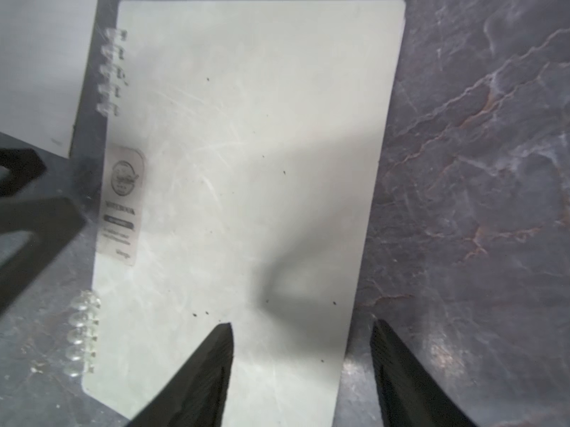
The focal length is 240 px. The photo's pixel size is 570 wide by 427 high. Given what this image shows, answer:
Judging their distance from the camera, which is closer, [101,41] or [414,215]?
[414,215]

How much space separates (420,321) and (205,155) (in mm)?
128

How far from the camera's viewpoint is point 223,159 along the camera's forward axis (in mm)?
128

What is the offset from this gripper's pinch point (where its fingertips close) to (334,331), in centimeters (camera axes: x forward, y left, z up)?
(1.8, -1.7, -0.4)

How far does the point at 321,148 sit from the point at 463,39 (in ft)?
0.233

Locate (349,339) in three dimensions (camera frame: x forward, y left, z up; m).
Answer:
(0.111, -0.030, -0.055)

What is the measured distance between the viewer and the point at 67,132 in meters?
0.169

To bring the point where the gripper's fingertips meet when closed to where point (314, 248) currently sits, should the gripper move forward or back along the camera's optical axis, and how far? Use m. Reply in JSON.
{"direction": "forward", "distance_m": 0.019}

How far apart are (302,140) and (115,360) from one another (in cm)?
16.8

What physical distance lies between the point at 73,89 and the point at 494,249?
253mm

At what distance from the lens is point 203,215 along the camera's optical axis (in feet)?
0.436

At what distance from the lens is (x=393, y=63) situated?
10.1cm

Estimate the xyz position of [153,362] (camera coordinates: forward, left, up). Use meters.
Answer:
(0.147, 0.076, -0.081)

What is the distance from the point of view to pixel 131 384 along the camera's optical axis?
154 millimetres

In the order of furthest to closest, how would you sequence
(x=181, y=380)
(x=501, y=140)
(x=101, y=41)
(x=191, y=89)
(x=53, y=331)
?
(x=53, y=331), (x=101, y=41), (x=191, y=89), (x=501, y=140), (x=181, y=380)

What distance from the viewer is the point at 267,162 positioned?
0.120 m

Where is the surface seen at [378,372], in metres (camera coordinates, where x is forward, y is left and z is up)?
(0.075, -0.030, -0.047)

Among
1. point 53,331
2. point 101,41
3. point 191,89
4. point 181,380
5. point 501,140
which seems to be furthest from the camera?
point 53,331

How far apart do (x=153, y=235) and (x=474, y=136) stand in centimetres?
16.8

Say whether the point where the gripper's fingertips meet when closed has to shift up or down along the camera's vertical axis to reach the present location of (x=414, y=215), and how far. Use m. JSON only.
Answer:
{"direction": "up", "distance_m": 0.048}

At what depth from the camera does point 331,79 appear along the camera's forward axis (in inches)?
4.30

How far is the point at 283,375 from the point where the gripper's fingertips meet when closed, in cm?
3.9

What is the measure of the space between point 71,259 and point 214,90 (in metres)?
0.144

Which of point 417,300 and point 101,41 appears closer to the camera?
point 417,300

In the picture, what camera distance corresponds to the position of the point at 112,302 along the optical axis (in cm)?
15.7

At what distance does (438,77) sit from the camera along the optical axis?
96 millimetres
